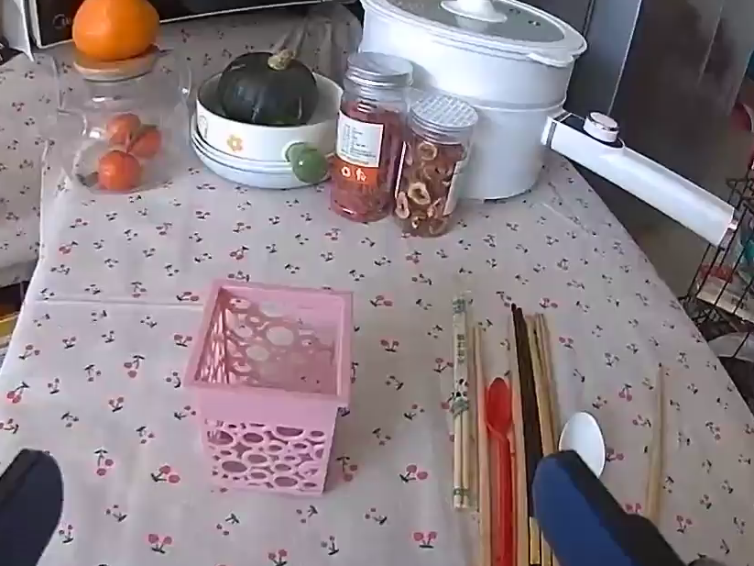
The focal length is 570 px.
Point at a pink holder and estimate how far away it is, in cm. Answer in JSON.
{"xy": [282, 416], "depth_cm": 26.1}
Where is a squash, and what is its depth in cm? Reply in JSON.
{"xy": [262, 89], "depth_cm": 50.2}
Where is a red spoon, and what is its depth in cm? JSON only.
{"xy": [496, 400], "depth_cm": 36.2}
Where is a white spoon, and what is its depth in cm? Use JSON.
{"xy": [577, 425], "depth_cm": 34.2}
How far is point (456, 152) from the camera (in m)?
0.45
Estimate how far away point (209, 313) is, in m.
0.28
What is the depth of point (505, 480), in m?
0.32
